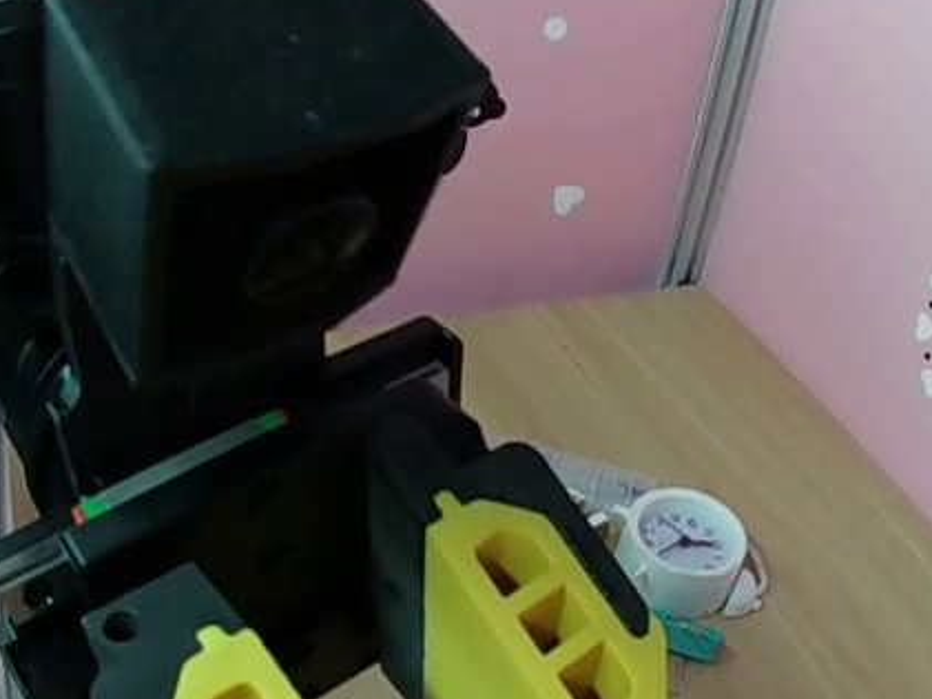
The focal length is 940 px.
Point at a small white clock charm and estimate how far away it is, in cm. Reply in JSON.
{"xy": [685, 547], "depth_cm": 62.8}
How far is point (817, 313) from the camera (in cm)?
84.1
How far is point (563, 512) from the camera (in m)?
0.15
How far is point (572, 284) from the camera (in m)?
0.99
